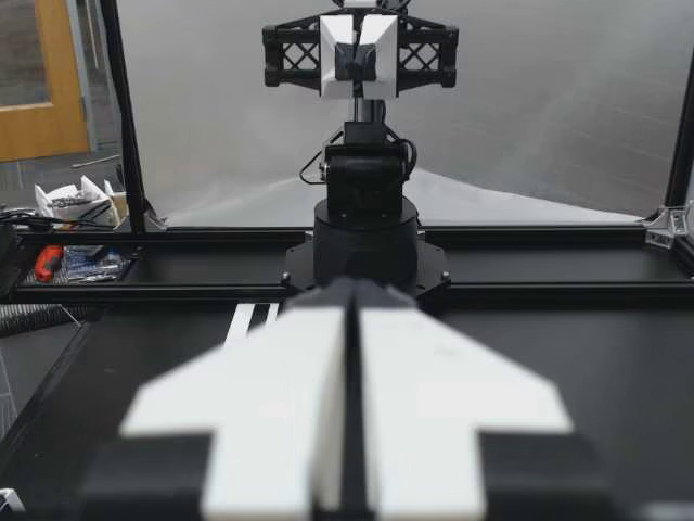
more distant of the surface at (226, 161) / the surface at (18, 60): the surface at (18, 60)
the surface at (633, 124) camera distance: 102 centimeters
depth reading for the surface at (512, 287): 77 centimeters
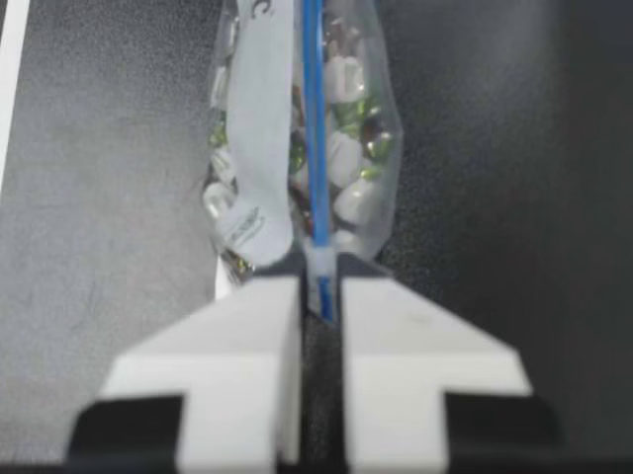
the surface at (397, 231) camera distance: 30 centimeters
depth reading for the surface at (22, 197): 28 centimeters
